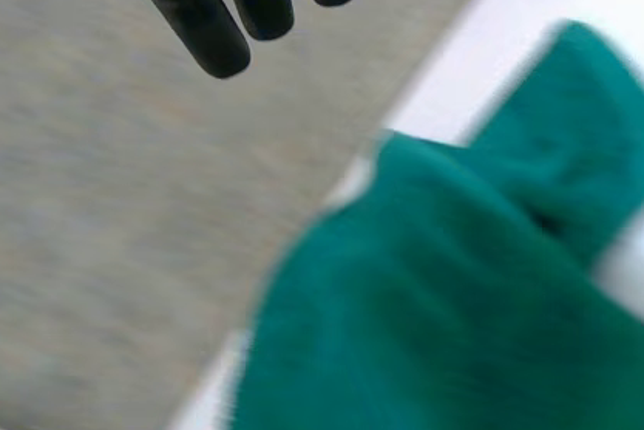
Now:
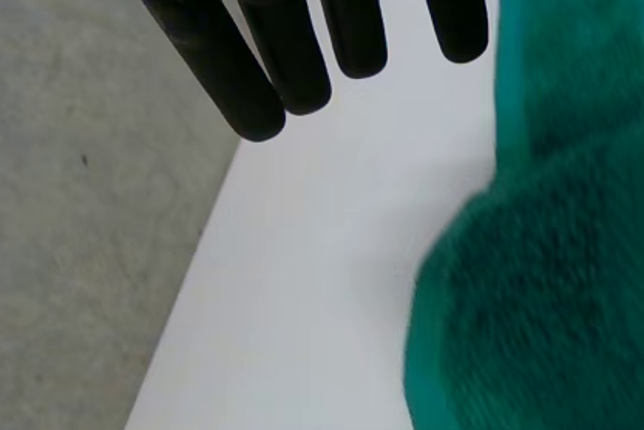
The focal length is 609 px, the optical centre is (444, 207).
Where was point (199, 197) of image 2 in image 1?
[363, 102]
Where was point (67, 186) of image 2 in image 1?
[260, 60]
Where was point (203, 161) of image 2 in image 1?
[374, 71]
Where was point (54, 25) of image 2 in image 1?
out of view
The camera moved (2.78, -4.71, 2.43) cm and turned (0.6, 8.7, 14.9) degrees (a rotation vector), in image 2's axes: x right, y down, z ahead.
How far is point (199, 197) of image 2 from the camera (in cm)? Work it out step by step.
Same point in image 1: (363, 102)
Lens distortion: small
Corrected for the turn = (363, 102) rotated by (-0.6, -8.7, -14.9) degrees = (243, 142)
Shift in y = 142 - 197 = -55 px
Pixels from centre = 142 - 207 = -65 px
Depth = (focal length * move down - pixels from centre * move ahead) / shift = (609 * (-4.71) - (-65) * 2.43) / (-55) = (-2868.39 - (-157.95)) / (-55) = -2710.44 / (-55) = 49.3 cm
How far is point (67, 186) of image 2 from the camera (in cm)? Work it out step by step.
Same point in image 1: (260, 60)
Lens distortion: small
Corrected for the turn = (260, 60) rotated by (-0.6, -8.7, -14.9) degrees = (121, 125)
Shift in y = 125 - 186 = -61 px
Pixels from centre = 125 - 207 = -82 px
Depth = (focal length * move down - pixels from centre * move ahead) / shift = (609 * (-4.71) - (-82) * 2.43) / (-61) = (-2868.39 - (-199.26)) / (-61) = -2669.13 / (-61) = 43.8 cm
